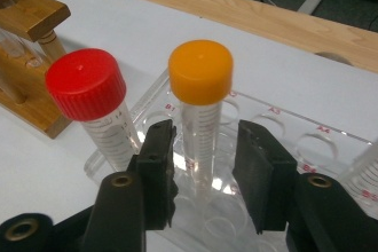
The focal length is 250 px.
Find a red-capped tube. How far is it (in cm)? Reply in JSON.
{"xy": [88, 99], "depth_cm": 6.7}
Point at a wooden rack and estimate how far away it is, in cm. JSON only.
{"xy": [1, 25], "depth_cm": 17.1}
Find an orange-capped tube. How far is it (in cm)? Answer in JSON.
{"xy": [201, 99], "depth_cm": 7.9}
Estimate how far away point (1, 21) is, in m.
0.166
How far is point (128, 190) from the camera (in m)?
0.064
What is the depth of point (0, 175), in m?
0.196
